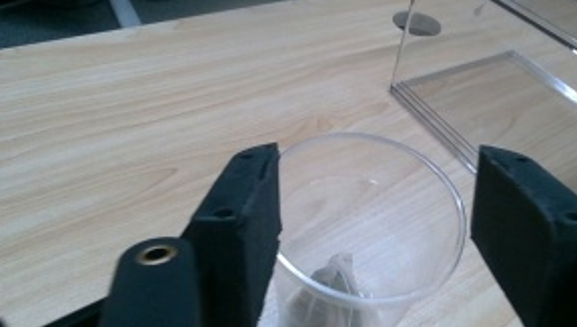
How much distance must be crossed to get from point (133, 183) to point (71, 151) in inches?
1.90

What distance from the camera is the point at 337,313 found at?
0.138 meters

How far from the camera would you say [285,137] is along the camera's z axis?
0.296 metres

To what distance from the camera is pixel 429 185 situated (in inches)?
6.28

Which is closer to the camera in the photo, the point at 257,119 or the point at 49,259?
the point at 49,259

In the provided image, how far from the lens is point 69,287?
21.8cm

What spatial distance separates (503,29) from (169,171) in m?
0.210

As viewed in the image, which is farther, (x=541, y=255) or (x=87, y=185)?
(x=87, y=185)

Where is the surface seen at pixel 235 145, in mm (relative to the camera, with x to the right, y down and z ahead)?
(-34, -12, 289)

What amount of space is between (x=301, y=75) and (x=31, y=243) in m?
0.211

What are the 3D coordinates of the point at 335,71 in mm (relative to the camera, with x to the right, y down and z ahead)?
(39, -75, 353)

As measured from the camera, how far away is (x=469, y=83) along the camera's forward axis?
26.1cm

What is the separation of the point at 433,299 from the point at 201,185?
14.5 cm

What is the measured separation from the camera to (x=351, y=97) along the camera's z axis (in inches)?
13.01

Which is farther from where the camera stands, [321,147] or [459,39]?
[459,39]

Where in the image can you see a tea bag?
(335, 291)

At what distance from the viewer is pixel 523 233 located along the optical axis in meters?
0.077

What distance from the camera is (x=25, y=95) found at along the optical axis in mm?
312

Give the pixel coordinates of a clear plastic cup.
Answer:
[365, 245]
